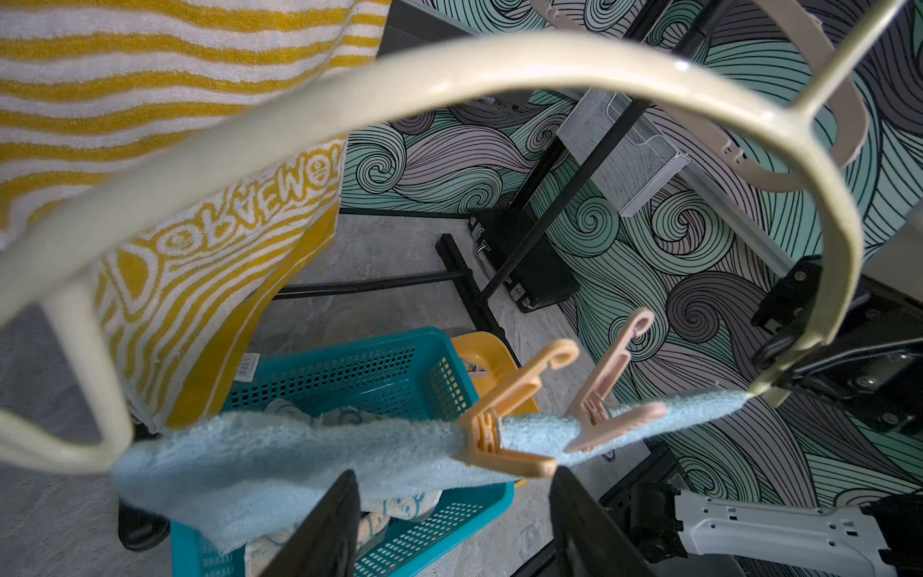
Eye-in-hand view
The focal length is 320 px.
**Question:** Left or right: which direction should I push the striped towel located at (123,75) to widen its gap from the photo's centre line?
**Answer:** Left.

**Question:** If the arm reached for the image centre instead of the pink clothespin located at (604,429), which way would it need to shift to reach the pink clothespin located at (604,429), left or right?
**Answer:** Right.

